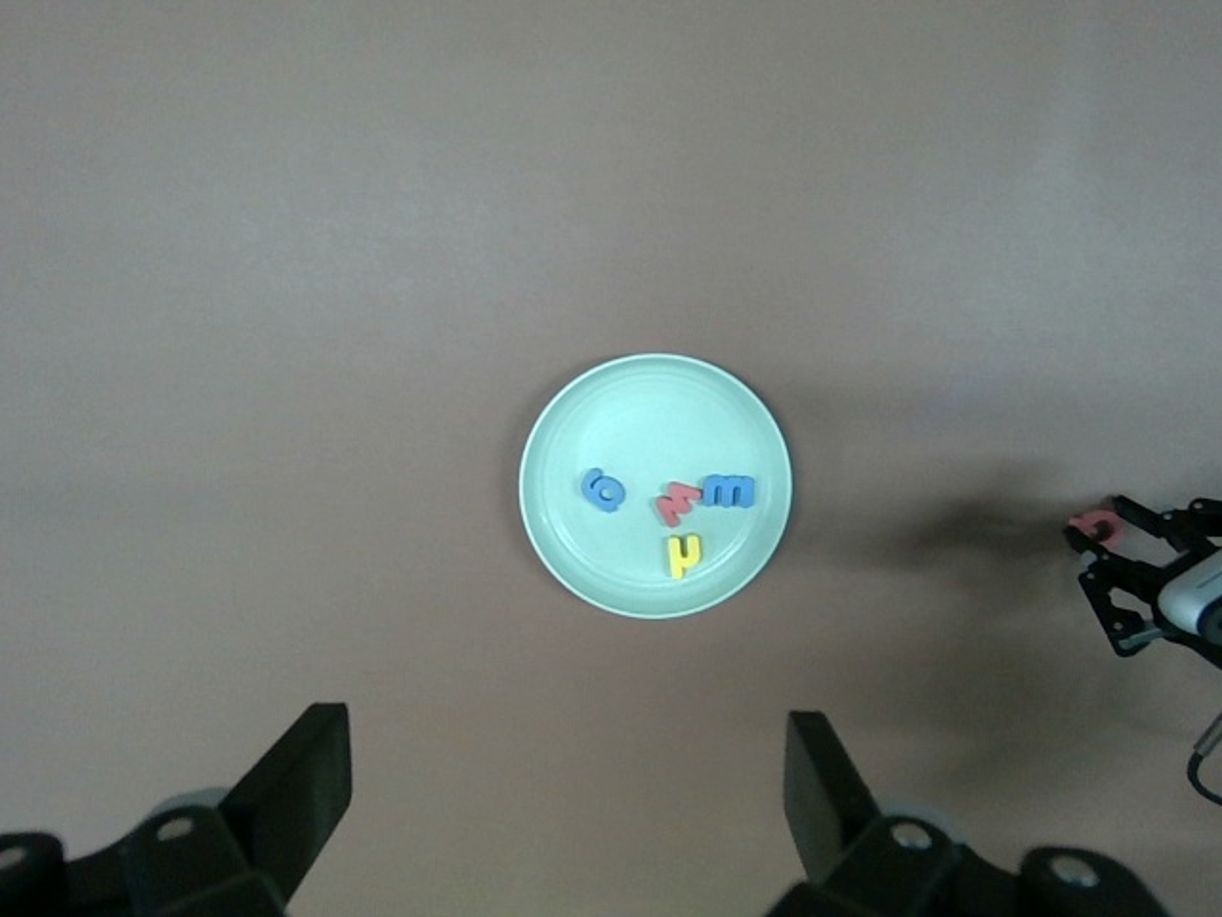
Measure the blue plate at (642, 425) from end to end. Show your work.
Real span ≈ 19.9 cm
Edges: (520, 486), (791, 486)
Span in pixels = 791 - 520 = 271 px
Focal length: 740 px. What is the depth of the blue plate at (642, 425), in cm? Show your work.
Depth = focal length * real span / span in pixels = 740 * 19.9 / 271 = 54.3 cm
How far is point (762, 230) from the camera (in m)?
0.53
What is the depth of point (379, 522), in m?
0.57
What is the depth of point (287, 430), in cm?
56.1
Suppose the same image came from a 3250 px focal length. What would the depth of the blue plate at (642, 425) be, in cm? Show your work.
Depth = focal length * real span / span in pixels = 3250 * 19.9 / 271 = 238.7 cm
